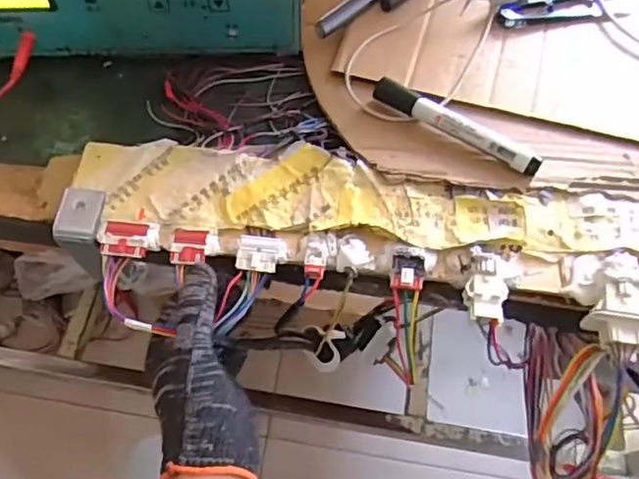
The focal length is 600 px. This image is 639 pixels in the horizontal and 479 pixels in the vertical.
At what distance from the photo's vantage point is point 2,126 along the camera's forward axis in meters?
0.480

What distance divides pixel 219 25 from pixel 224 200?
15.2 cm

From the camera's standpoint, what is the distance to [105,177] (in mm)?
444

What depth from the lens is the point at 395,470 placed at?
1.101 meters

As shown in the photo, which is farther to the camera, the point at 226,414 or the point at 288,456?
the point at 288,456

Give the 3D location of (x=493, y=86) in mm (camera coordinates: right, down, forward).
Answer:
(135, -119, 483)

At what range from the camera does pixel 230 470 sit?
357 mm

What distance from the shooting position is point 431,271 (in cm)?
41.5

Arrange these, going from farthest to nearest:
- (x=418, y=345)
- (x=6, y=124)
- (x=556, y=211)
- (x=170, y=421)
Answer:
(x=418, y=345)
(x=6, y=124)
(x=556, y=211)
(x=170, y=421)

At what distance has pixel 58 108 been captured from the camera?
49.8 cm

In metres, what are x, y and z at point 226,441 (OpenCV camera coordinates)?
(-0.056, 0.120, 0.358)

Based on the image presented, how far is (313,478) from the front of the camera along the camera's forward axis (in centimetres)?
109.8

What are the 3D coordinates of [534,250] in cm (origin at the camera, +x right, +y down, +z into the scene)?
(14.5, 0.8, 42.2)

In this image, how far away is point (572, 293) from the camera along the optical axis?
1.339 feet

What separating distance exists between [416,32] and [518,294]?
23.0cm

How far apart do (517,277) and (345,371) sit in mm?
697

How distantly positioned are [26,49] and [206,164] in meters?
0.186

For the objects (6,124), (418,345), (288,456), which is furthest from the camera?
(288,456)

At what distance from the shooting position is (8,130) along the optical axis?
479 millimetres

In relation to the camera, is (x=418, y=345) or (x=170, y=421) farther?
(x=418, y=345)

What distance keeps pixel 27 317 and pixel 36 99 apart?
833 millimetres

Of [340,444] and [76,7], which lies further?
[340,444]
